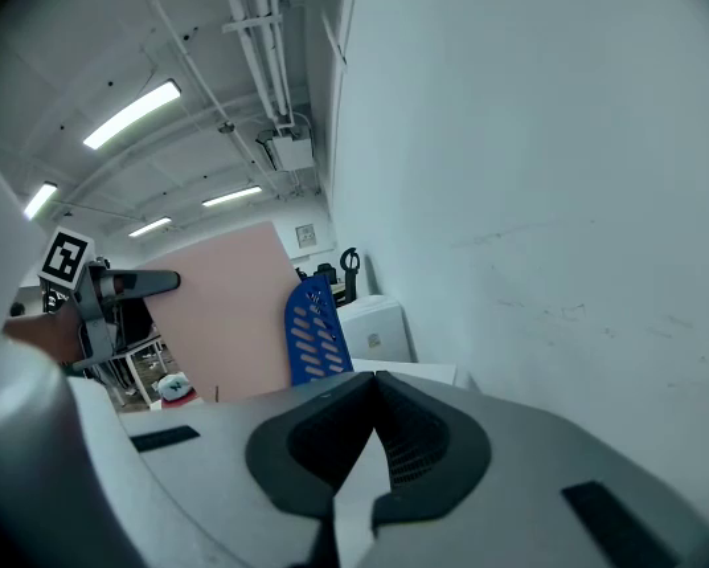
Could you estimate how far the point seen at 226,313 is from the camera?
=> 27.1 cm.
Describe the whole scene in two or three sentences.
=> A wide-angle view from a gripper shows its dark-tipped fingers at the bottom, with a plain pale wall on the right. In the middle, a large pale pink panel stands next to a blue slotted piece, and another gripper-like device with a black-and-white square marker is on the left. Behind them is a room with a white ceiling, long bright lights and exposed pipes.
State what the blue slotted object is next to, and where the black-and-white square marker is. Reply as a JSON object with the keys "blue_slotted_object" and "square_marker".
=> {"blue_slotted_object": "next to the large pale pink panel", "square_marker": "on the grey gripper-like device at the left"}
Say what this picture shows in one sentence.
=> The picture shows a gripper's-eye view of an indoor workspace, with a pale pink panel, a blue slotted object and a second gripper-like device in front of a room lit by ceiling lights.
